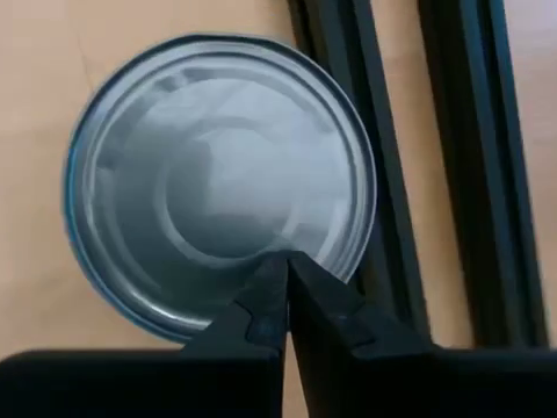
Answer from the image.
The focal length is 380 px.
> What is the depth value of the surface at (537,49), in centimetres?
14.7 cm.
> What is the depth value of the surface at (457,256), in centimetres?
14.6 cm.
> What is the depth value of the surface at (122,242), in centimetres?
10.9 cm.
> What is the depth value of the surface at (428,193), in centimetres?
14.0 cm.
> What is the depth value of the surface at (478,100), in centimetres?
13.3 cm.
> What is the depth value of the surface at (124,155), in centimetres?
10.6 cm.
